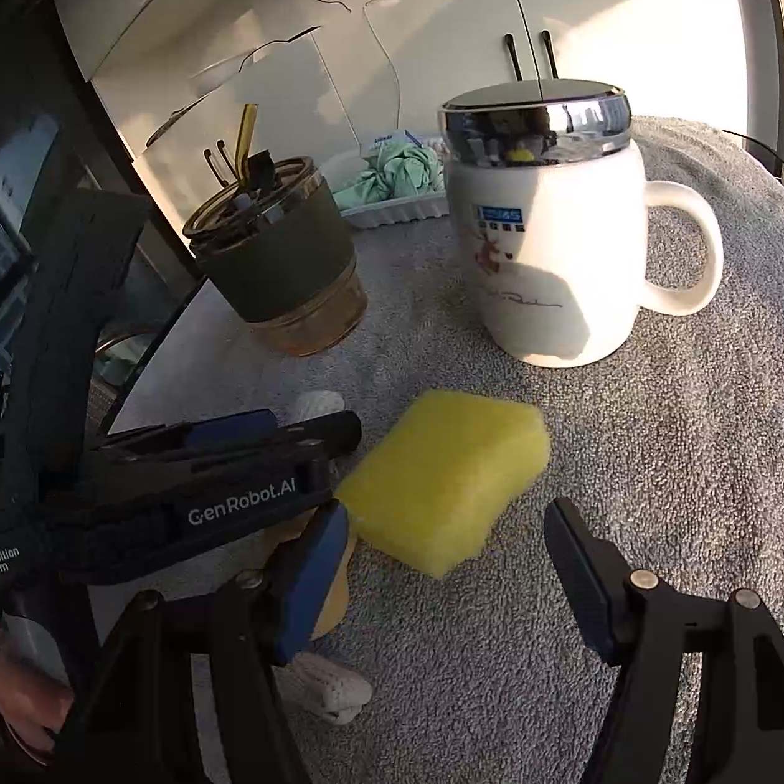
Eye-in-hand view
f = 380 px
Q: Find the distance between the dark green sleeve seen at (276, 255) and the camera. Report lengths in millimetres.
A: 171
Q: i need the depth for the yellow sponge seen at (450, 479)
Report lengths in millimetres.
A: 124
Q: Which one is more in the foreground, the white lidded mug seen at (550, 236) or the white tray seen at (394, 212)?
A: white lidded mug
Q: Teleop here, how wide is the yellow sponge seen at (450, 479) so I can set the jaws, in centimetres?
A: 7
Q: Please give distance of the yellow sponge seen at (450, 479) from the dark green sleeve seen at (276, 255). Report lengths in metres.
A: 0.14
